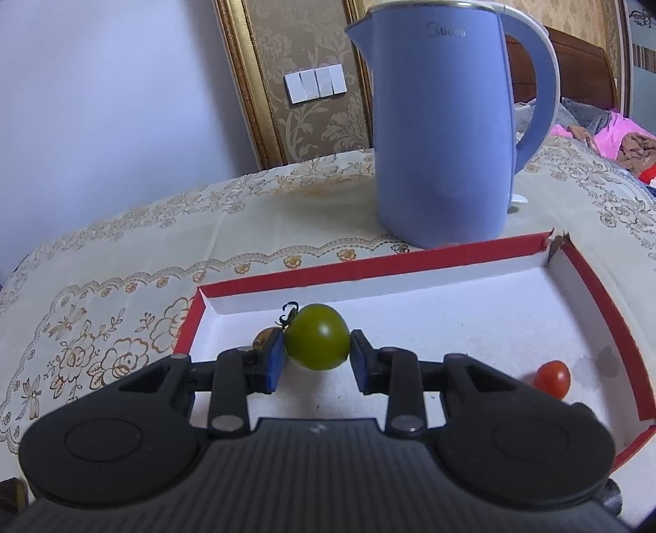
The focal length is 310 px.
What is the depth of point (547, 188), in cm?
32.0
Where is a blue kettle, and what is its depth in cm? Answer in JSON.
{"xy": [447, 123], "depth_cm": 21.5}
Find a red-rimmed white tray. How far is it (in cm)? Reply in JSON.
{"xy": [451, 267], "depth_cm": 22.7}
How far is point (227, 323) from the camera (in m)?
0.251
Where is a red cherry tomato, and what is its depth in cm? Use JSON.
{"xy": [552, 378], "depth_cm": 13.4}
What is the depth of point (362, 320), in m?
0.227
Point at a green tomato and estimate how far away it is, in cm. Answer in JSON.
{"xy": [318, 342], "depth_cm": 13.3}
